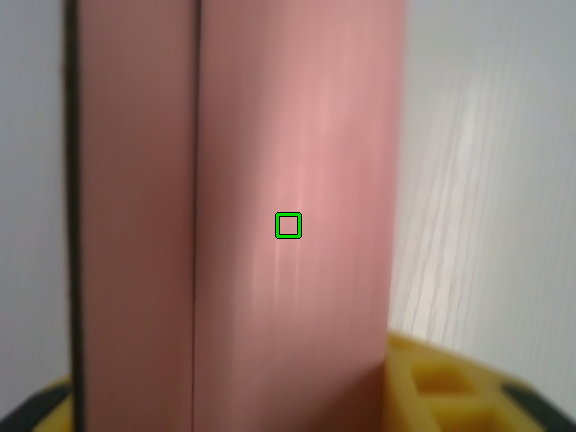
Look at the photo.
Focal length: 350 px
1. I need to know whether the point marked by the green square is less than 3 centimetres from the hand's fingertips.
nope
